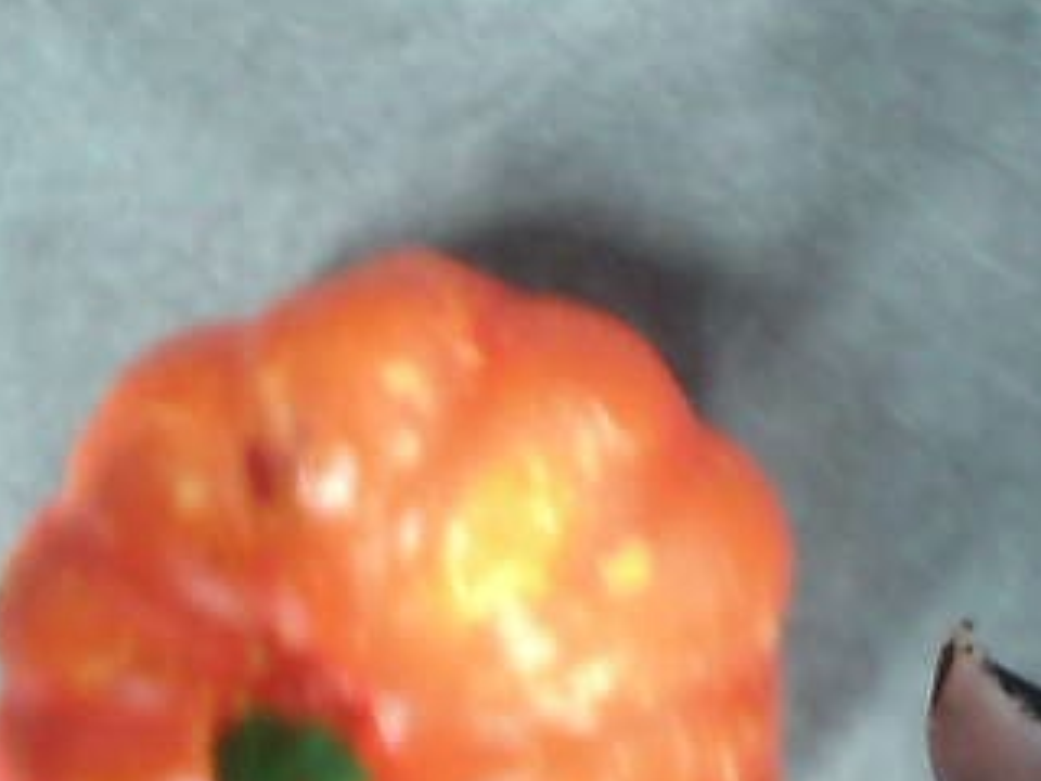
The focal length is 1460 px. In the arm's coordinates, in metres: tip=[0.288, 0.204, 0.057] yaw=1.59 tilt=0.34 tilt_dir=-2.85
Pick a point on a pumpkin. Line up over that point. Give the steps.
Pumpkin: at (395, 665)
Where the gripper would land: (424, 682)
Gap right in the image ≈ -0.002 m
Gap up in the image ≈ 0.002 m
Image right, in the arm's axes = (cos(yaw), sin(yaw)) = (cos(1.59), sin(1.59)) = (-0.019, 1.000)
Image up, in the arm's axes = (-sin(yaw), cos(yaw)) = (-1.000, -0.019)
Move = gap right × image right + gap up × image up = -0.002 × (-0.019, 1.000) + 0.002 × (-1.000, -0.019) = (-0.002, -0.002) m
Target = tip + move = (0.288, 0.204) + (-0.002, -0.002) = (0.286, 0.202) m
Distance to move = √((-0.002)² + (-0.002)²) = 0.003 m
Lined up to begin with (within 0.02 m)? 0.003 < 0.02, so yes
